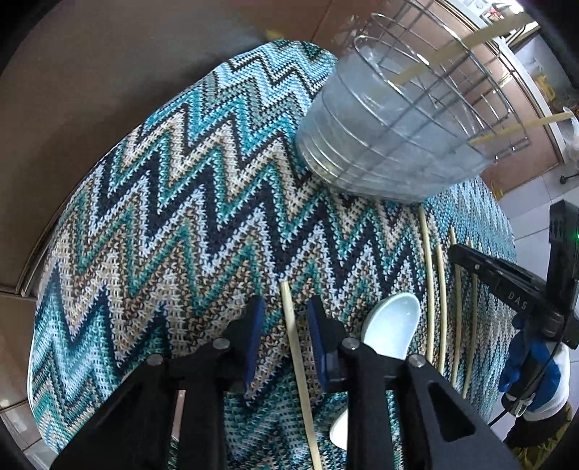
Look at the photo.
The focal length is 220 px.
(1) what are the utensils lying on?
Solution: They're lying on a teal, black and cream zigzag-patterned cloth.
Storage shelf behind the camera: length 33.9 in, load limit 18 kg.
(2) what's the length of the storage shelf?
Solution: 33.9 in
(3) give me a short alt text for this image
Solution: A black robot gripper reaches toward a thin wooden stick, with a wire basket and a second gripper nearby.
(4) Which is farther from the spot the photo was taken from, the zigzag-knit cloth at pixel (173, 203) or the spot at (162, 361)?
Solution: The zigzag-knit cloth at pixel (173, 203) is deeper.
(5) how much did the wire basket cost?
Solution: Can't tell from the photo.
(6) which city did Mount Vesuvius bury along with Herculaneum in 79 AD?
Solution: Pompeii
